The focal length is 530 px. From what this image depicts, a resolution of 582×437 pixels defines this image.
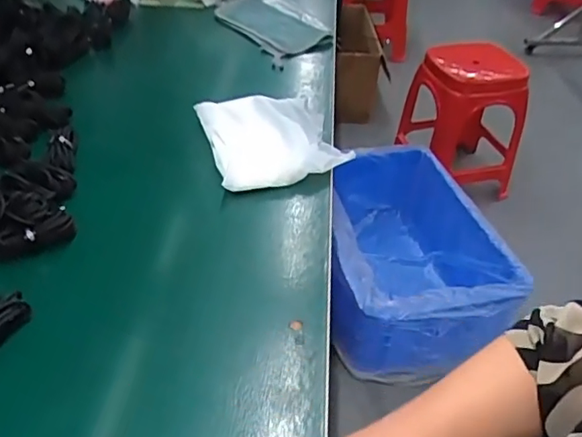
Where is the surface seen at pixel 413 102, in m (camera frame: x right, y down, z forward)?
(0.483, -0.455, 2.097)

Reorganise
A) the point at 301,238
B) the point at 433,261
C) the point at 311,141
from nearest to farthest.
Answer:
the point at 301,238 → the point at 311,141 → the point at 433,261

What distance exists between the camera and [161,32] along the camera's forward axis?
3.650ft

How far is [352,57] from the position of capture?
2.583m

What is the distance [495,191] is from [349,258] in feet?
2.958

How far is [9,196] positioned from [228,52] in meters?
0.645

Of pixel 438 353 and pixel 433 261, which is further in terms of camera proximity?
pixel 433 261

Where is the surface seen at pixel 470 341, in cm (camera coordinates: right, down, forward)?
(40.7, 27.8, 121.6)

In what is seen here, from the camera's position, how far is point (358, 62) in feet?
8.848

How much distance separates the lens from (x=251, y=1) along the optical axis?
111.6 cm

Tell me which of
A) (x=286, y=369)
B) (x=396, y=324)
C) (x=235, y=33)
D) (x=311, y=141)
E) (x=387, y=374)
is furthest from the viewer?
(x=387, y=374)

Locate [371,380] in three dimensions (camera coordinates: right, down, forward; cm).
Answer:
(19.6, 39.3, 129.6)

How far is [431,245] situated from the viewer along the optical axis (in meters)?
1.683

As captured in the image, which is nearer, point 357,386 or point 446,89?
point 357,386

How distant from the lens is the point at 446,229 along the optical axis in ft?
5.510

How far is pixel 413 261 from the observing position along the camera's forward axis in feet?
5.480

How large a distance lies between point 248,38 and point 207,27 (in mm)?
136

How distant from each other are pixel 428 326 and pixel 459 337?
102 millimetres

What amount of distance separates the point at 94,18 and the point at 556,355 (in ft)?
3.045

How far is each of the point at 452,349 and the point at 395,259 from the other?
46.3cm

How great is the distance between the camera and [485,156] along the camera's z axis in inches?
87.87

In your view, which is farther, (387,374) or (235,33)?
(387,374)

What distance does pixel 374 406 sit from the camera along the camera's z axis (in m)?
1.297
